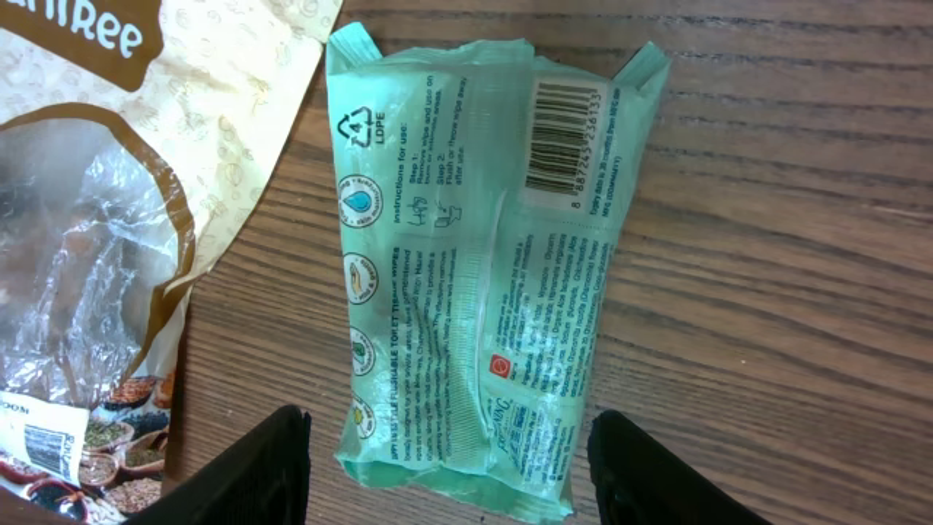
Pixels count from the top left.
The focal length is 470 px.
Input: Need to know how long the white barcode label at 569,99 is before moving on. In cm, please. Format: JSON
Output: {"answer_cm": 2.8}
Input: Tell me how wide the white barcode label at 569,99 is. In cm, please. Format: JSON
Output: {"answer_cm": 1.5}
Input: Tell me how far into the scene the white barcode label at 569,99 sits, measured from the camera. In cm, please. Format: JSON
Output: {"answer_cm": 10.2}
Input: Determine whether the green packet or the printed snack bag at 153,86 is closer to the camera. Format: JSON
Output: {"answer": "green packet"}
